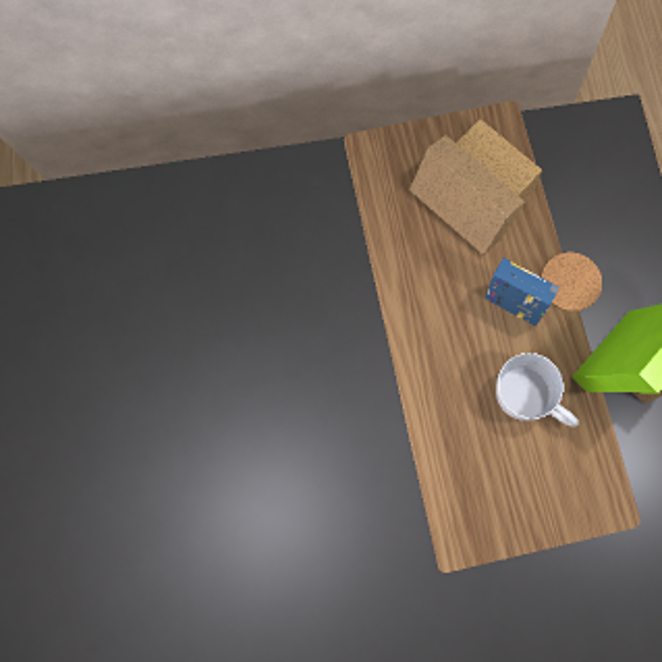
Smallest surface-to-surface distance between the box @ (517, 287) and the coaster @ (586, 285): 1.6cm
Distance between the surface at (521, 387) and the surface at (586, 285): 18.7cm
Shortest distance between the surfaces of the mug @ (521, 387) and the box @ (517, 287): 5.8cm
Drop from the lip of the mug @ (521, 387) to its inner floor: 7.4cm
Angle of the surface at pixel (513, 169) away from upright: 90 deg
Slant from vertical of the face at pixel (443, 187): 22 deg
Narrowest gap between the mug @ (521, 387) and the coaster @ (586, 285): 10.3cm
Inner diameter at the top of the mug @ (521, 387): 8.8cm
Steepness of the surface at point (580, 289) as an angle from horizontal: 0 deg
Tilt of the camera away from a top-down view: 14 deg
